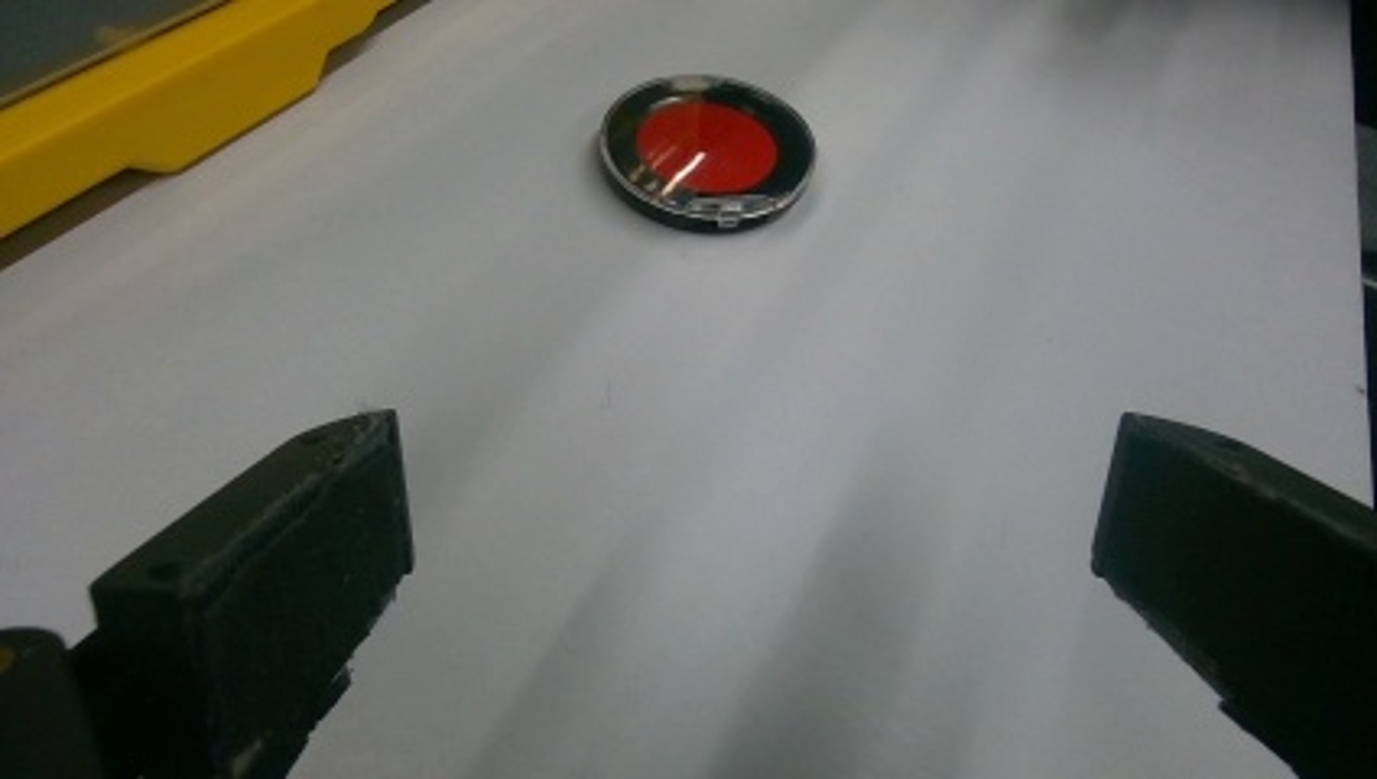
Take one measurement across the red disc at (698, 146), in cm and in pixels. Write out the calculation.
Real span: about 4.0 cm
Edge pixels: (637, 136), (775, 159)
Span in pixels = sqrt((775 - 637)^2 + (159 - 136)^2) = 140 px
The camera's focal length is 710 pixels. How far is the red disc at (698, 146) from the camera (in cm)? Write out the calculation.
Distance = focal length * real span / span in pixels = 710 * 4.0 / 140 = 20.3 cm
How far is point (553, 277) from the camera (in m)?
0.18
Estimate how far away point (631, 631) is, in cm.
13.5
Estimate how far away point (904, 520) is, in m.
0.15
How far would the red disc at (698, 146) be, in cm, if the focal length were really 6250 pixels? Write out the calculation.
Distance = focal length * real span / span in pixels = 6250 * 4.0 / 140 = 178.6 cm
